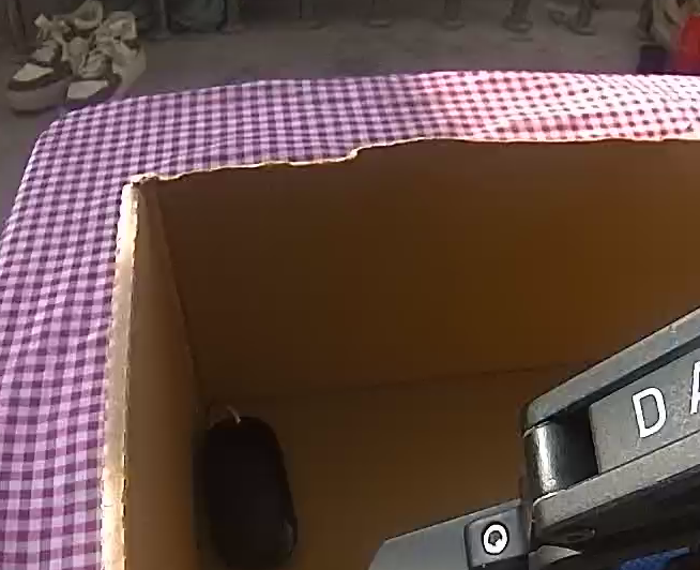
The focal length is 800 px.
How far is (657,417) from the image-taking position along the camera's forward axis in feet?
0.28

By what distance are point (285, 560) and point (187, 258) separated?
0.10 meters

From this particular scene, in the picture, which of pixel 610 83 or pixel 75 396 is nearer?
pixel 75 396

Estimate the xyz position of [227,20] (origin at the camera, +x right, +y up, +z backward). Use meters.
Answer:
(-0.234, 0.501, -1.451)

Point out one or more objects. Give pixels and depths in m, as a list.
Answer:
- open cardboard box (132,431): 0.168 m
- purple checked cloth (3,441): 0.287 m

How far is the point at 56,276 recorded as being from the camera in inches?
13.90

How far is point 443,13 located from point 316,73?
1.049 feet

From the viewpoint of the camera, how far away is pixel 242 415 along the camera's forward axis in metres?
0.28

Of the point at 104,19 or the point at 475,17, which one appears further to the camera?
the point at 475,17

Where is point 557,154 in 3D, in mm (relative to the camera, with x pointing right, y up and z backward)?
(63, 42, -242)

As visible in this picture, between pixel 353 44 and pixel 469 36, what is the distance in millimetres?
219

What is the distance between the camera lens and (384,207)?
24.7cm

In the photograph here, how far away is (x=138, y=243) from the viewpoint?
208 millimetres

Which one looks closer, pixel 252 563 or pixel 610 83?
pixel 252 563

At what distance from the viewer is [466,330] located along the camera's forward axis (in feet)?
0.94

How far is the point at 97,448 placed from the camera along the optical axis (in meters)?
0.28

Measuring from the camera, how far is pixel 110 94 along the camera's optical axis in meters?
1.25

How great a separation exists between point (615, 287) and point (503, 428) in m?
0.07
